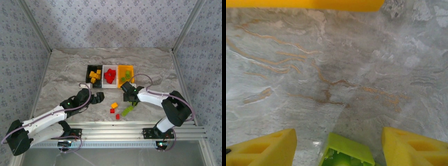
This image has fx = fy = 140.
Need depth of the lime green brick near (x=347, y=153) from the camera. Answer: 82 millimetres.
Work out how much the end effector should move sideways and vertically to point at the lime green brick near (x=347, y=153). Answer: You'd go 5 millimetres to the right and 2 millimetres down.
